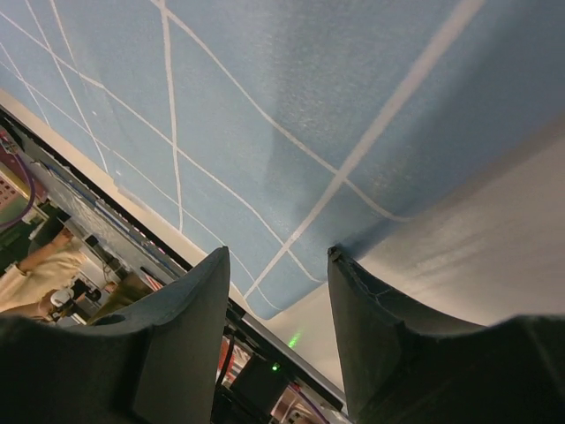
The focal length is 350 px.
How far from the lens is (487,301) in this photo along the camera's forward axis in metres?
0.123

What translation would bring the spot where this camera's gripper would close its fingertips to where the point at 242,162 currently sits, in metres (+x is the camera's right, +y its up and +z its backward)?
(-0.016, 0.039, -0.003)

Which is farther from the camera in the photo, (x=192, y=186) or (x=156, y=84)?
(x=192, y=186)

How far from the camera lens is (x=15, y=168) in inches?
29.44

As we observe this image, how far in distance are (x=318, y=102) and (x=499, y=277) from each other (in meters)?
0.081

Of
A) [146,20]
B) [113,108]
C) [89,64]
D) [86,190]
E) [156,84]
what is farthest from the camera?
[86,190]

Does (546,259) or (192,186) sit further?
(192,186)

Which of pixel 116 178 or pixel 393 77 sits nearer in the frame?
pixel 393 77

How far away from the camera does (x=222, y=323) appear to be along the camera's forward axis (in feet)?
0.413

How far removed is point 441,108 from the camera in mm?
78

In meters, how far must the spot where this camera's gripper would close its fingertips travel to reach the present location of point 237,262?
0.120

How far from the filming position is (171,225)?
330 mm

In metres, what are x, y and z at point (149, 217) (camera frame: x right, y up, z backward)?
(-0.142, -0.005, -0.368)

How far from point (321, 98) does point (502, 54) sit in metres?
0.045

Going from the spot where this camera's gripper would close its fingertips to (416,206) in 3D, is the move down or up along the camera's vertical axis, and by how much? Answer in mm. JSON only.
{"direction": "up", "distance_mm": 19}

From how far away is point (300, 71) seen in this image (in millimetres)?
96

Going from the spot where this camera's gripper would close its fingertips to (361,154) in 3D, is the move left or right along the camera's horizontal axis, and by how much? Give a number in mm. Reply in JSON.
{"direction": "right", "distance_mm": 26}

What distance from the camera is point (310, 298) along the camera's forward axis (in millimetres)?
239

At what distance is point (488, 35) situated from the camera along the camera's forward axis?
0.211ft

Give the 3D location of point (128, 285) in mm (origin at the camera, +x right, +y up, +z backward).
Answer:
(-521, -245, -1160)

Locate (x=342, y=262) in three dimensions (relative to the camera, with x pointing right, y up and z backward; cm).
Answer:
(2.1, -1.8, -12.2)

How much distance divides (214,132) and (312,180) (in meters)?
0.051

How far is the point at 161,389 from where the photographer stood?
0.065 metres

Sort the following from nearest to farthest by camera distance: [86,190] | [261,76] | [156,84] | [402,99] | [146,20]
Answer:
[402,99] < [261,76] < [146,20] < [156,84] < [86,190]

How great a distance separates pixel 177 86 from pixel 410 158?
0.102 metres

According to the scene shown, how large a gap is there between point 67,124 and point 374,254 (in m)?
0.296

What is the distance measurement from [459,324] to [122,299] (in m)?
1.225
